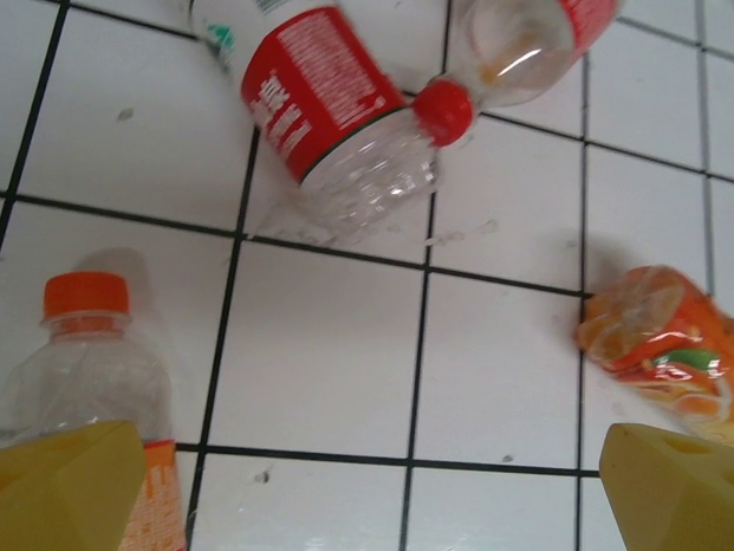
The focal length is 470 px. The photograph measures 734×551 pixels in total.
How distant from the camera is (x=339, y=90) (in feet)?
0.61

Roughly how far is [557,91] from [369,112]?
17.0 cm

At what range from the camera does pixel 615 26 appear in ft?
1.05

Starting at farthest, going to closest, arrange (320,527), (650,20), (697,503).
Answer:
(650,20)
(320,527)
(697,503)

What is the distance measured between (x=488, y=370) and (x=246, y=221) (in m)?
0.15

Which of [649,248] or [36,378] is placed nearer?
[36,378]

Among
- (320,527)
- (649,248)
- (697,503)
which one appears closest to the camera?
(697,503)

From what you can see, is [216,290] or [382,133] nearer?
[382,133]

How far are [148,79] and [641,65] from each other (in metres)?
0.32

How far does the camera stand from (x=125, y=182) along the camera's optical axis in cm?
21.9

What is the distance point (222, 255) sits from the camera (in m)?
0.23

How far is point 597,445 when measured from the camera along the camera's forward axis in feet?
0.86

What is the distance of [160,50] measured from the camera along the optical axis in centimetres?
23.3

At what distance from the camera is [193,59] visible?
0.778 feet

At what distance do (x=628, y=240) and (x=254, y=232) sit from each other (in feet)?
0.75

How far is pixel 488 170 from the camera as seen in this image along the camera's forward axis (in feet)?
0.90

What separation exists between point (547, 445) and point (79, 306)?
0.780 feet

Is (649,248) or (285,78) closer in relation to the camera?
(285,78)

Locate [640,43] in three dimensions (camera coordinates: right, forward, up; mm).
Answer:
(191, 324, 163)

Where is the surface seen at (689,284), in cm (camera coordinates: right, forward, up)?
(15.7, 22.6, -0.4)

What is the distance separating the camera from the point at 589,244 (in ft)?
0.93

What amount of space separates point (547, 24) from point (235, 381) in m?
0.23

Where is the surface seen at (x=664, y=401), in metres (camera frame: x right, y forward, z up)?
(0.152, 0.236, -0.064)
